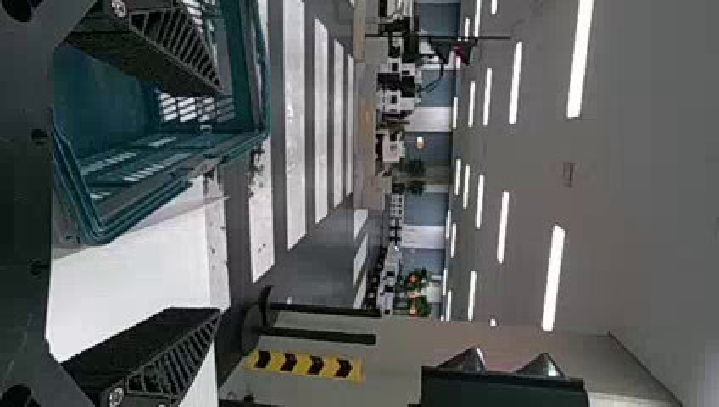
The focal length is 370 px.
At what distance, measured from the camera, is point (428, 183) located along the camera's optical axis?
12.25 m

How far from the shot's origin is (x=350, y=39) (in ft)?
18.63

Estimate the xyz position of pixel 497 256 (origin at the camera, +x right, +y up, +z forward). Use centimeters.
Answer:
(245.7, -98.4, 654.0)

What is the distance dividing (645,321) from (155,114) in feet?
10.21

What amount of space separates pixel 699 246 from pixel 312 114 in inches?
127.13

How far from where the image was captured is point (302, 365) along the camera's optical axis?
2.47 m

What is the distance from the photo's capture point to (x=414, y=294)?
10.84 m

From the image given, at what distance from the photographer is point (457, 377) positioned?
65.48 inches

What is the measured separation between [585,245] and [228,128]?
3.69 meters

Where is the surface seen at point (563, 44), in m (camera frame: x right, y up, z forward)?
(2.278, 1.754, 4.070)

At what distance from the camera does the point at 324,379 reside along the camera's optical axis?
2.47 meters

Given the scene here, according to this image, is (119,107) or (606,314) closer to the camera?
(119,107)

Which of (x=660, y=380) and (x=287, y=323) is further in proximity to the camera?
(x=287, y=323)

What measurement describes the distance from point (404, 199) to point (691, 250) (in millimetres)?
10403

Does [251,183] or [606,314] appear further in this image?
[606,314]

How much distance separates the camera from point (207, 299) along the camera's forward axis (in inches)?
25.16

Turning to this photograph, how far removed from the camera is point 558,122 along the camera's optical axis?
13.476ft
